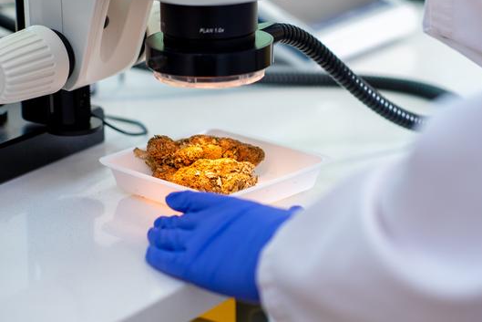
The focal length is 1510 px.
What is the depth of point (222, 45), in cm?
96.8
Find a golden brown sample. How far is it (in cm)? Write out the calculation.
Pixel: (203, 162)
Endpoints: (134, 153), (254, 168)
Span in pixels = √((254 - 134)² + (168 - 153)²) = 121 px
Real span ≈ 8.3 cm
Distance = focal length · real span / span in pixels = 1510 · 8.3 / 121 = 103.6 cm
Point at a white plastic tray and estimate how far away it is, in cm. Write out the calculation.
Pixel: (267, 190)
Endpoints: (103, 164), (320, 170)
Span in pixels = √((320 - 103)² + (170 - 164)²) = 217 px
Real span ≈ 14.9 cm
Distance = focal length · real span / span in pixels = 1510 · 14.9 / 217 = 103.7 cm
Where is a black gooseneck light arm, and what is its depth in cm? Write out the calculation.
Pixel: (349, 76)
Endpoints: (261, 25), (424, 119)
Span in pixels = √((424 - 261)² + (119 - 25)²) = 188 px
Real span ≈ 14.2 cm
Distance = focal length · real span / span in pixels = 1510 · 14.2 / 188 = 114.1 cm
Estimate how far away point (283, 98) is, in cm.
128.6
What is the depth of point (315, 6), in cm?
143.3
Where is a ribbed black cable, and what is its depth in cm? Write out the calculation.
Pixel: (371, 80)
Endpoints: (265, 77), (451, 93)
Span in pixels = √((451 - 265)² + (93 - 77)²) = 187 px
Real span ≈ 16.3 cm
Distance = focal length · real span / span in pixels = 1510 · 16.3 / 187 = 131.6 cm
